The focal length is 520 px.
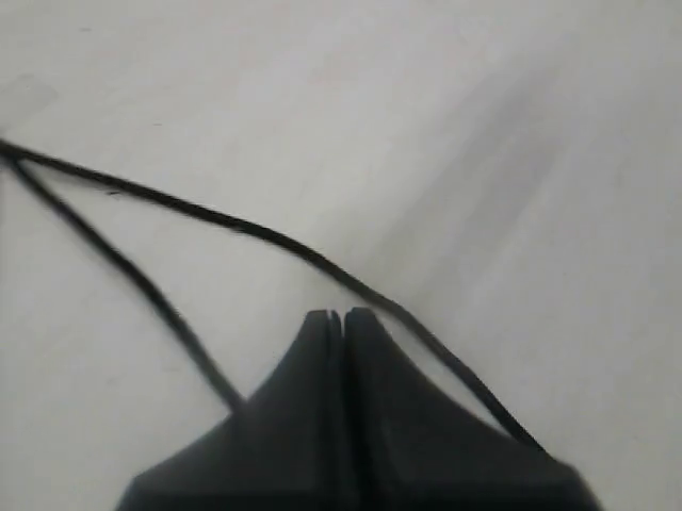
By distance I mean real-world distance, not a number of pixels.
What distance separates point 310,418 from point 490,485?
2.7 centimetres

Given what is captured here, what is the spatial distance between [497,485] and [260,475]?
2.4 centimetres

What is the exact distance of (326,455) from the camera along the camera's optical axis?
2.48 inches

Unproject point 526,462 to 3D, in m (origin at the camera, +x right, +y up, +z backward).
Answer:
(0.021, -0.026, -0.060)

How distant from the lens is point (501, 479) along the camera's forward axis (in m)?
0.055

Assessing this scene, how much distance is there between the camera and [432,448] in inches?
2.50

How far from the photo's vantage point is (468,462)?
0.059 m

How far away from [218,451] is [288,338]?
0.183 m

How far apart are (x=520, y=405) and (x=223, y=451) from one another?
0.213 metres

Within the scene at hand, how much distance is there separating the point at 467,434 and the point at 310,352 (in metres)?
0.034

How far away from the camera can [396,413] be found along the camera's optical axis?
0.243 feet

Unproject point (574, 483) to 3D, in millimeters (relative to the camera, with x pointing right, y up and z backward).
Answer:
(24, -26, -55)

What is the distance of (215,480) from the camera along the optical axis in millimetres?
54

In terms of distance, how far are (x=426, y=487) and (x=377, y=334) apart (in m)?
0.050

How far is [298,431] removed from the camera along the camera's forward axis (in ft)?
0.224

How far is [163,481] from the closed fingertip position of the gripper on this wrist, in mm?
67

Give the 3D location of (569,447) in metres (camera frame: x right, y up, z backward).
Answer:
(0.103, -0.097, -0.238)

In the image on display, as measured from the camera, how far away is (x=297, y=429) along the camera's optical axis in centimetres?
6.9

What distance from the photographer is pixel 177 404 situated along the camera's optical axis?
0.738 feet

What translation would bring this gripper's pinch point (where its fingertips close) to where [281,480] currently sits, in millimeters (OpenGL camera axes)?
(-8, 6, 65)
